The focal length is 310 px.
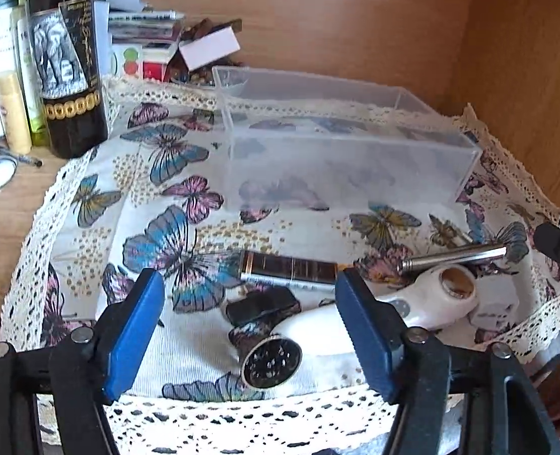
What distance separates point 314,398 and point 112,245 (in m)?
0.157

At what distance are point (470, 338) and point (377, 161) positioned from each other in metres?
0.158

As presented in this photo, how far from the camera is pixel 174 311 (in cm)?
17.1

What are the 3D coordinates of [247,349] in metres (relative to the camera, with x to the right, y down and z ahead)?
(-0.015, 0.059, 0.140)

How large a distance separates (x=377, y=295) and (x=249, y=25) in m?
0.391

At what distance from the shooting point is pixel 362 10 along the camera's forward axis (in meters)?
0.385

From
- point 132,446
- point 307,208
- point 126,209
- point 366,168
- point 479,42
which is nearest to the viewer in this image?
point 132,446

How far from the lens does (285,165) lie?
0.222 meters

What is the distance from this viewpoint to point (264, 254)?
0.677 feet

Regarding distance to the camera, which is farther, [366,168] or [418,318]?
[366,168]

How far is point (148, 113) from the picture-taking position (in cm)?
31.0

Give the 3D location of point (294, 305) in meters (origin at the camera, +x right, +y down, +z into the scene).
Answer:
(0.010, 0.049, 0.193)

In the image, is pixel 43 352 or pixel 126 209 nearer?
pixel 43 352

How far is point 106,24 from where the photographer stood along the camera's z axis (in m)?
0.226

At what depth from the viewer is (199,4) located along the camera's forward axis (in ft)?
1.100

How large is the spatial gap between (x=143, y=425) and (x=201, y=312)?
0.251ft

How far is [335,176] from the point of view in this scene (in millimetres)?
241

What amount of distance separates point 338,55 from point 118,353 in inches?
19.58

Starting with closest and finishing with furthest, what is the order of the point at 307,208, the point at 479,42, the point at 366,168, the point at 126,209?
the point at 126,209 < the point at 366,168 < the point at 307,208 < the point at 479,42

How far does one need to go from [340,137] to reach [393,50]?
0.360 metres

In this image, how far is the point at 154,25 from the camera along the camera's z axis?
0.254 m

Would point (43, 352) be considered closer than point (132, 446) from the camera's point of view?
Yes

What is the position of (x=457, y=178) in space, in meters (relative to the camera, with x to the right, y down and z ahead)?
(0.187, -0.046, 0.283)
